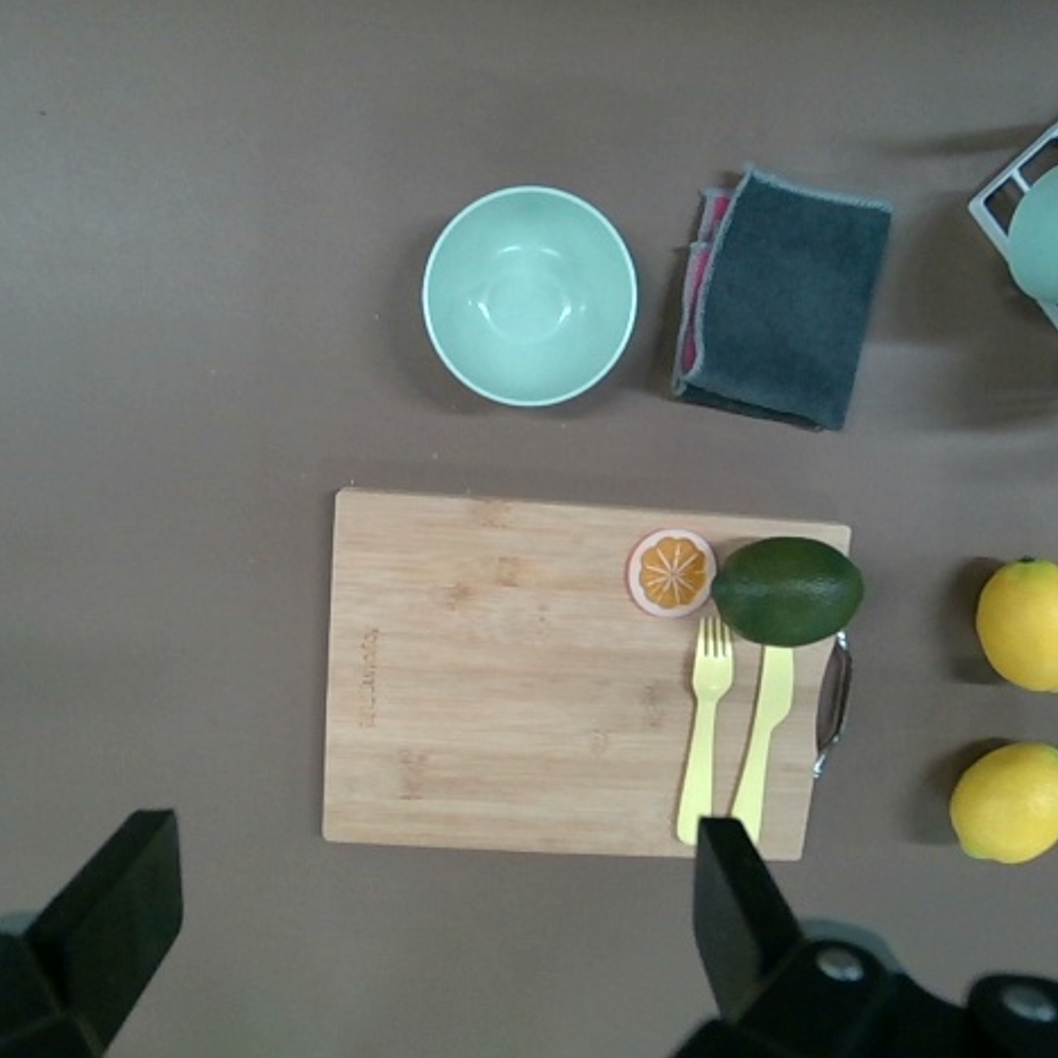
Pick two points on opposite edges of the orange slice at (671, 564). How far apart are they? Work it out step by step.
Actual span ≈ 5.7 cm
Endpoints: (671, 529), (671, 617)
Span in the image = 617 - 529 = 88 px
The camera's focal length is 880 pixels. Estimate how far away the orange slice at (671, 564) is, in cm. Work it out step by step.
Depth = focal length * actual span / span in the image = 880 * 5.7 / 88 = 57.0 cm
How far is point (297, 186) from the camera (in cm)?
52.8
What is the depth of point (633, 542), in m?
0.559
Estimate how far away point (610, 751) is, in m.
0.585
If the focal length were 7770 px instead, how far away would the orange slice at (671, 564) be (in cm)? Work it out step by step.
Depth = focal length * actual span / span in the image = 7770 * 5.7 / 88 = 503.3 cm
